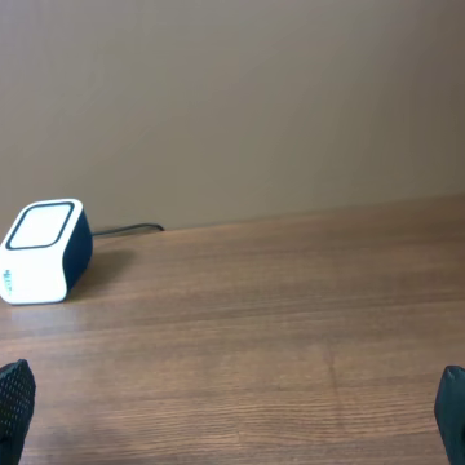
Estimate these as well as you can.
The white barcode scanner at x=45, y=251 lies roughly 44.4 cm from the fingertips.
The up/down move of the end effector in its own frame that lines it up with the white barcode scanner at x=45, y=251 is 15.0 cm down.
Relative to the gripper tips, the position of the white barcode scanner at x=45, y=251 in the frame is higher.
